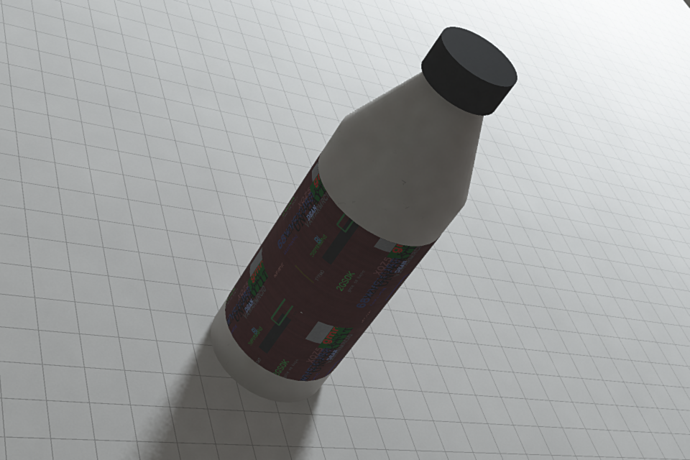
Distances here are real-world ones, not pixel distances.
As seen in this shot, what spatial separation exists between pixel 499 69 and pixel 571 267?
0.285m

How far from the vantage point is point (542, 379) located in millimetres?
518

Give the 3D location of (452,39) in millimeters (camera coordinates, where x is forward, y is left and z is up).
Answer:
(344, -36, 63)

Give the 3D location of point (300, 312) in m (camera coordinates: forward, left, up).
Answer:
(0.388, 0.017, -0.031)

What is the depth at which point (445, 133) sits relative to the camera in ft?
1.138

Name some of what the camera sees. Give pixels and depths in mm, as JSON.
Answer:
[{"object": "bottle", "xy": [361, 221], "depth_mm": 360}]

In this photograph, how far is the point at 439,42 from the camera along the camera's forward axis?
1.119ft

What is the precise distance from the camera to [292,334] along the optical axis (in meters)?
0.395

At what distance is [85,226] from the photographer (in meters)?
0.435

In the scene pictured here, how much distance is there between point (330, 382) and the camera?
1.453ft

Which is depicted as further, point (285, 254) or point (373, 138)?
point (285, 254)

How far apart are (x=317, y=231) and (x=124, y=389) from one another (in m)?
0.094

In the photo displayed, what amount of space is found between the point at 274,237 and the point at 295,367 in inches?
2.09

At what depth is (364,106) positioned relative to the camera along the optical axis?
0.368 meters

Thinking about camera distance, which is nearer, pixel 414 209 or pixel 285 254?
pixel 414 209

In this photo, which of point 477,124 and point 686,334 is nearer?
point 477,124

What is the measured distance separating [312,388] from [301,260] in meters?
0.070

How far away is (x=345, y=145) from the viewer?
1.178 feet
